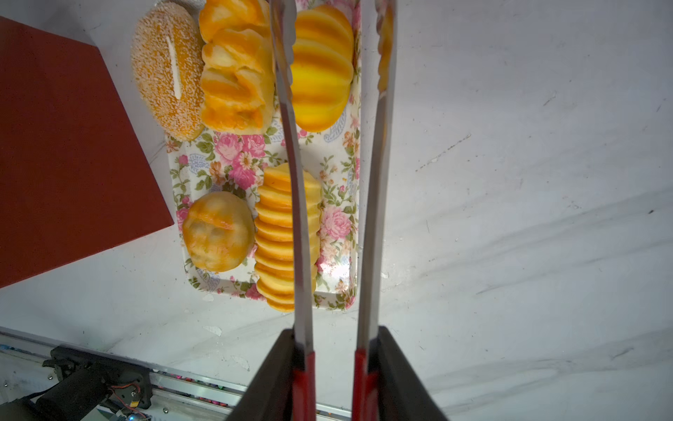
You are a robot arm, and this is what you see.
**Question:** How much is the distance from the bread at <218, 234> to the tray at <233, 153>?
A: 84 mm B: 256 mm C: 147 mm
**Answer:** A

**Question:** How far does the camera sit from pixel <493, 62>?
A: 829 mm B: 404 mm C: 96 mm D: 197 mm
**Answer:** D

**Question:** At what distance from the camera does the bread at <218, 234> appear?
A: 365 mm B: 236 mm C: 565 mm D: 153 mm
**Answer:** B

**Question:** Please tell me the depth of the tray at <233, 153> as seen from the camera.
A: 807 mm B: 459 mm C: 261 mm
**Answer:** C

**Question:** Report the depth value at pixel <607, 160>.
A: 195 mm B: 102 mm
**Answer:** A

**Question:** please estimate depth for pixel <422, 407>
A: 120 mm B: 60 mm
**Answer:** B

